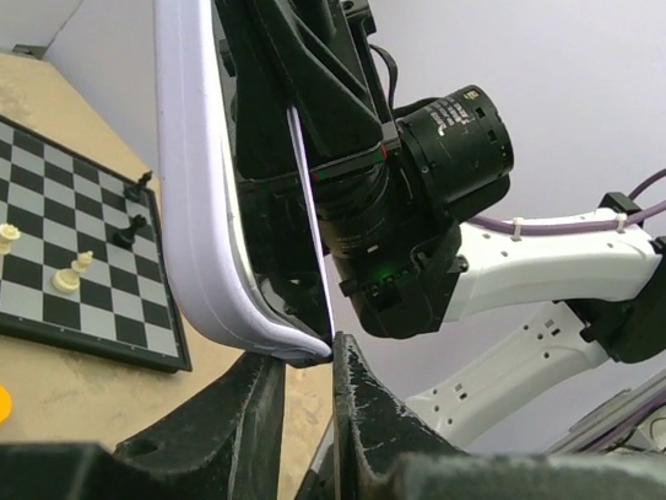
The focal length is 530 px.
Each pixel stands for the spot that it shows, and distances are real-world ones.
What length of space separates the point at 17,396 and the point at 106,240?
22.3 cm

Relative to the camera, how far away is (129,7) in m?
0.831

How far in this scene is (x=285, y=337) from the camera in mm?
110

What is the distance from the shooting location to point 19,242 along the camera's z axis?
0.496m

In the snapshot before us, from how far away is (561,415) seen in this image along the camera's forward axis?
0.805 metres

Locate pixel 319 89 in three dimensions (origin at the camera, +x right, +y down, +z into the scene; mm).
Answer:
(-4, -51, 167)

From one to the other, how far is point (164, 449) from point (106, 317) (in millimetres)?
485

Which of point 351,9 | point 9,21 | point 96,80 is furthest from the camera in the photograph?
point 96,80

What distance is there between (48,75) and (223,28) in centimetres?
79.8

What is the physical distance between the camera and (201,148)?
0.089 meters

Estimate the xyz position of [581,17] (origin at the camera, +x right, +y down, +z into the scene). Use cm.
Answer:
(33.4, -31.1, 70.5)

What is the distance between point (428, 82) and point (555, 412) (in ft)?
1.751

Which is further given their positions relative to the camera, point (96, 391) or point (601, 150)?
point (601, 150)

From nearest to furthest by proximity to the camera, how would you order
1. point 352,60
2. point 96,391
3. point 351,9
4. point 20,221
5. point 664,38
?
point 352,60
point 351,9
point 96,391
point 20,221
point 664,38

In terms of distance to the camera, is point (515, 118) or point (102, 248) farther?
point (515, 118)

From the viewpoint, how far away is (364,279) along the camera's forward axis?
0.317m

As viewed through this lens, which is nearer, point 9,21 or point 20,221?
point 20,221

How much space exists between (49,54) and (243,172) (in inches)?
34.21

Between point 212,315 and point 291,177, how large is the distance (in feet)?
0.362

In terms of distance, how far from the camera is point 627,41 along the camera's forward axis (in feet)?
2.291

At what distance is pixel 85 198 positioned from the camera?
0.622 meters

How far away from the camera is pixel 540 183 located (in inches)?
29.56

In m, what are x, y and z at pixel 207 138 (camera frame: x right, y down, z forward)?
(-0.021, -0.019, 0.089)
